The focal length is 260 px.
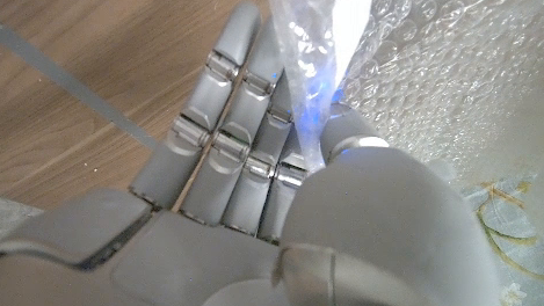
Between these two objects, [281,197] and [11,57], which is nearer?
[281,197]

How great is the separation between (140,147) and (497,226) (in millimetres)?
543

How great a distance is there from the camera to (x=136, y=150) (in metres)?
0.362

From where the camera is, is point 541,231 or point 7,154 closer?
point 7,154

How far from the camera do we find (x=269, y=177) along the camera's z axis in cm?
11.7

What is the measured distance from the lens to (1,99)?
25.1cm

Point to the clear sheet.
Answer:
[312, 20]

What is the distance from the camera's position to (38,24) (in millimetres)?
219

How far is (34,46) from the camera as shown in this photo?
229mm

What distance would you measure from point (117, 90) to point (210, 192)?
0.253 metres

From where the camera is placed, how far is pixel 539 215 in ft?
1.304

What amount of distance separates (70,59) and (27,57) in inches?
1.36

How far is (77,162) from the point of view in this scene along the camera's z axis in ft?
1.120

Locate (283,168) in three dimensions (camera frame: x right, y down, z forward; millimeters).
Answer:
(5, 7, 120)

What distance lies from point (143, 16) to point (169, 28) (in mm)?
26

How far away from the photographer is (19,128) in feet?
0.914

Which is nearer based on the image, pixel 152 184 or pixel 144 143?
pixel 152 184

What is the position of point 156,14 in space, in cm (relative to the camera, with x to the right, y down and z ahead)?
(-11.2, -12.2, 24.6)
